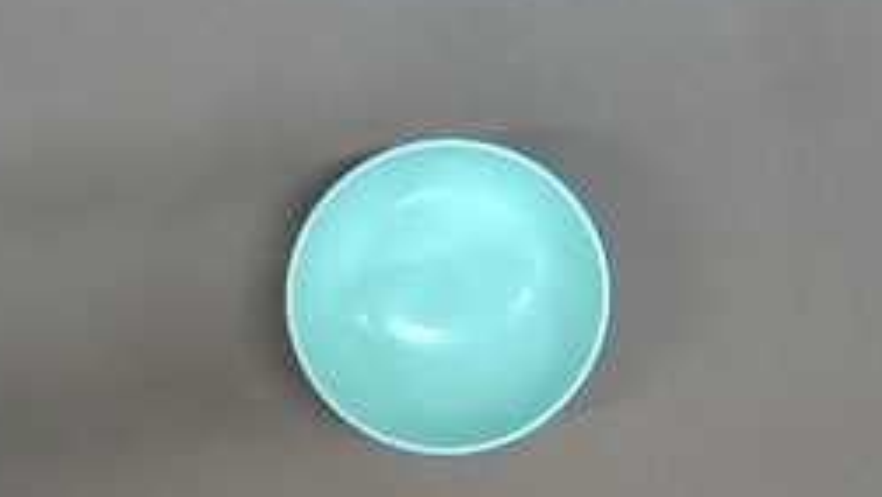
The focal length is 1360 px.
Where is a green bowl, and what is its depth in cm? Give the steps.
Position in the image: (453, 295)
Endpoints: (285, 297), (610, 297)
Apparent size = 610 - 285 = 325 px
Actual size ≈ 14.1 cm
Distance from the camera = focal length * actual size / apparent size = 1360 * 14.1 / 325 = 59.0 cm
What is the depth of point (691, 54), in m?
0.59
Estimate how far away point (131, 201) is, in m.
0.60
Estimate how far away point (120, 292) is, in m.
0.61
